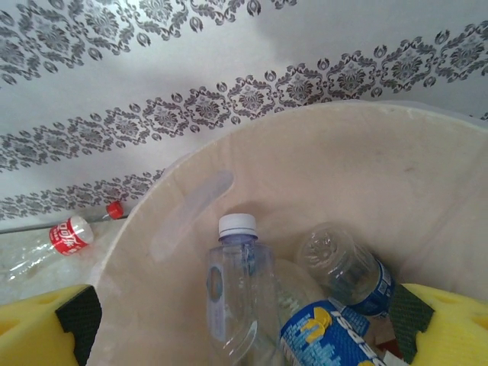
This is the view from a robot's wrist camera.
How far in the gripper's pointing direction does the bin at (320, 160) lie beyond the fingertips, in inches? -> Roughly 6.1 in
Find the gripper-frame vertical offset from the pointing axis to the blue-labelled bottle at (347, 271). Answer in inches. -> Down 5.3 in
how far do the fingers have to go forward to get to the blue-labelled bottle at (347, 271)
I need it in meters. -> Roughly 0.164 m
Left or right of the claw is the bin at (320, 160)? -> Right
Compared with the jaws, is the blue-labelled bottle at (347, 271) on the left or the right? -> Right
